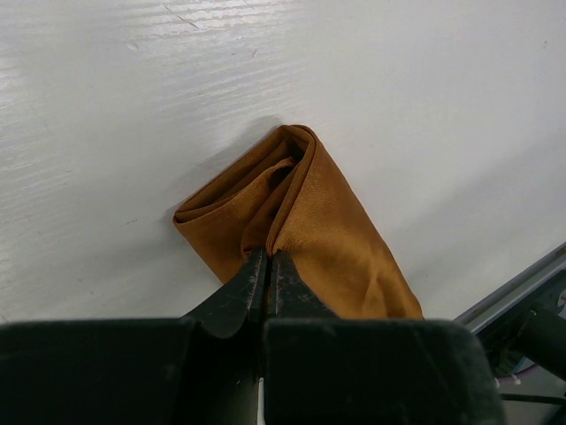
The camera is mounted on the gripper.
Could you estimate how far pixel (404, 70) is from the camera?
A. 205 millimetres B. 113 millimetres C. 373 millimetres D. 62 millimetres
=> A.
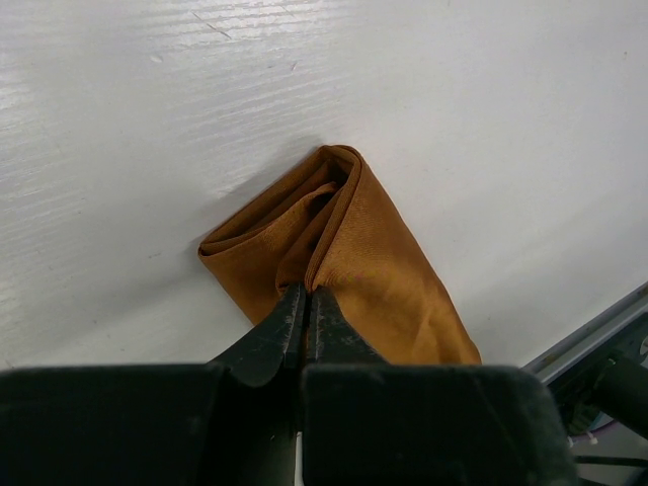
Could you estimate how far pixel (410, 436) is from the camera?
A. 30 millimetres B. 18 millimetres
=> A.
